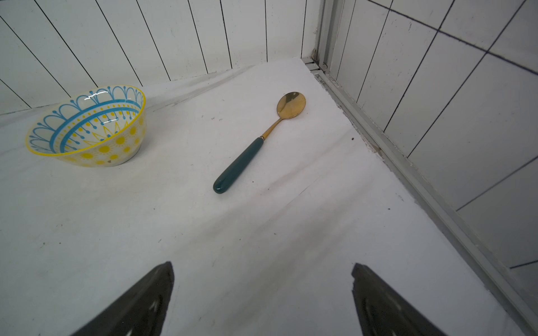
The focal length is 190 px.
Operator: where's the patterned bowl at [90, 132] from the tool tip, lateral vertical and depth
Robot: 0.237 m to the left, 0.015 m up and 0.184 m forward, relative to the hand.
